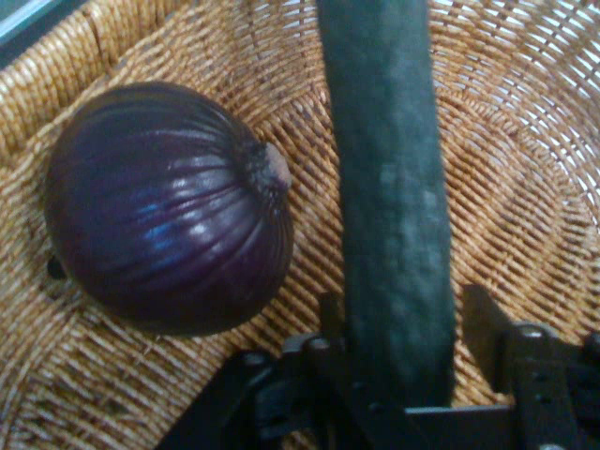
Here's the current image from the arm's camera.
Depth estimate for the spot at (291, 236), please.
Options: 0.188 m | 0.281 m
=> 0.188 m
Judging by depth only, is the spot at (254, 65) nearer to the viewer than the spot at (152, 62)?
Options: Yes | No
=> No
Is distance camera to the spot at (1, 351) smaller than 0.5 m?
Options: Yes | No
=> Yes
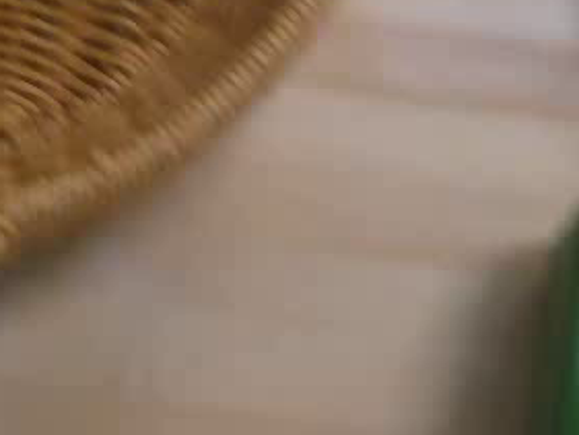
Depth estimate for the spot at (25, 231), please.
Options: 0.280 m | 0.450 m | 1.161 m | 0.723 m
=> 0.280 m
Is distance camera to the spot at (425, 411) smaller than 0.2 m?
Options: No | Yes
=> No
